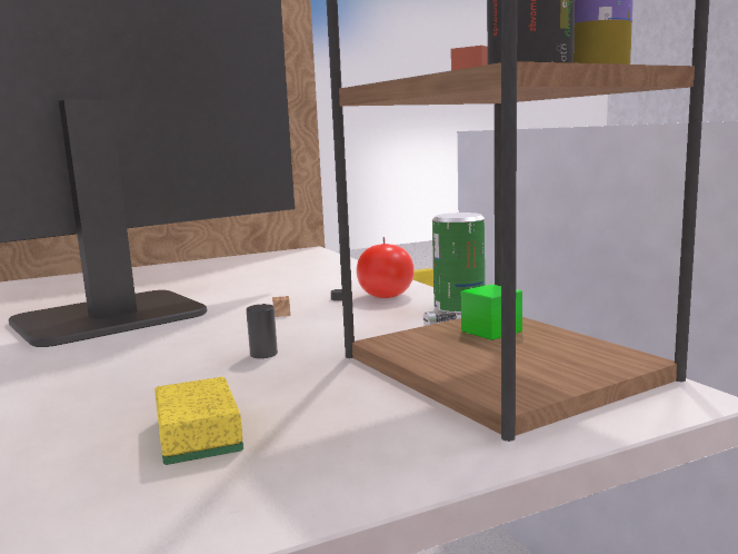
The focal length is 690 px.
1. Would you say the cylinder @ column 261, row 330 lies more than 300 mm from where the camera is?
Yes
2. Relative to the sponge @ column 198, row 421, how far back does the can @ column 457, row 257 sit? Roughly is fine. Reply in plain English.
348 mm.
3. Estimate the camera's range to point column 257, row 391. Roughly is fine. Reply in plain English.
633 mm from the camera.
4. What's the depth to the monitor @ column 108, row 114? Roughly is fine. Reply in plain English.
859 mm from the camera.
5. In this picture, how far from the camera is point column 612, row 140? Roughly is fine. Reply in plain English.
The depth is 1135 mm.
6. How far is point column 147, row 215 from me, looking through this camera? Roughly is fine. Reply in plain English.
Depth: 932 mm.
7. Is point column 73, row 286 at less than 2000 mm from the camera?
Yes
